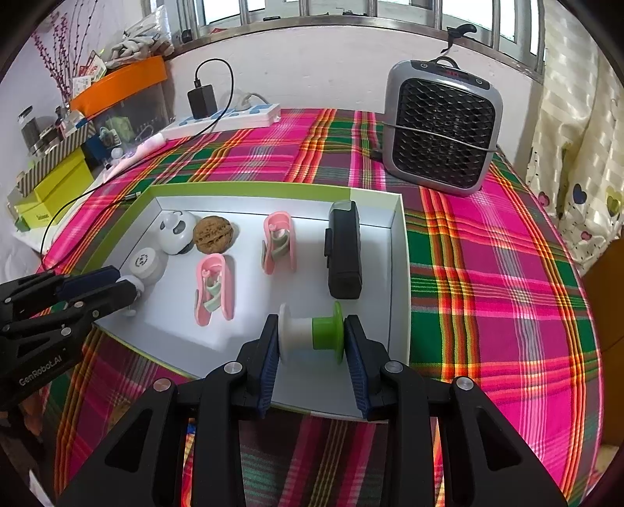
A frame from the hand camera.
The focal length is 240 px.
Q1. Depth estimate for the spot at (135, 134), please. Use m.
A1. 0.404 m.

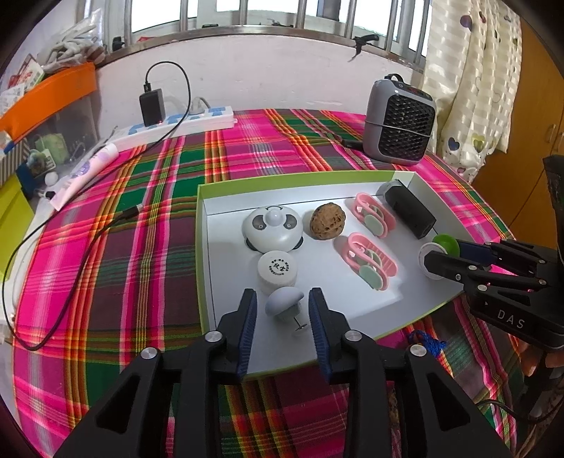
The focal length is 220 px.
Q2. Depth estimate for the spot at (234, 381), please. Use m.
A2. 0.064 m.

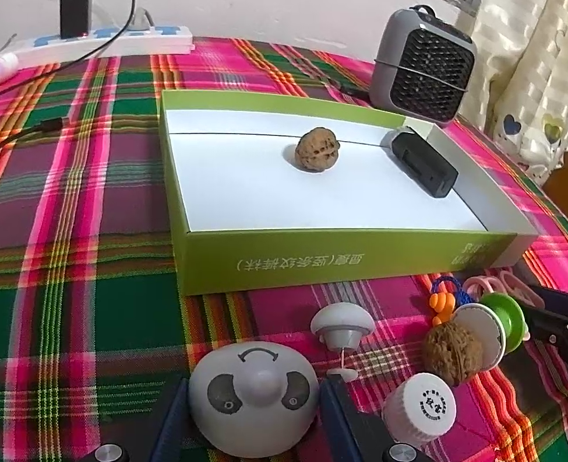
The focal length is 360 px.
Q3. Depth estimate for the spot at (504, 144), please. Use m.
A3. 0.741 m.

